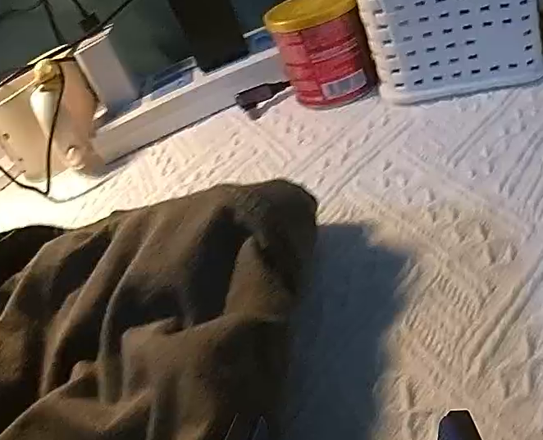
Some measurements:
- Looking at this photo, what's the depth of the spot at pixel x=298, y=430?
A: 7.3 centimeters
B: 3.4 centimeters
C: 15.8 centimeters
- C: 15.8 centimeters
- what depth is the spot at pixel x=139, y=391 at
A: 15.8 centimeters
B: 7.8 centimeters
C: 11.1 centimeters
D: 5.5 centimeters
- A: 15.8 centimeters
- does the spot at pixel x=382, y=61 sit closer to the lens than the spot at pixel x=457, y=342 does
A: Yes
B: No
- B: No
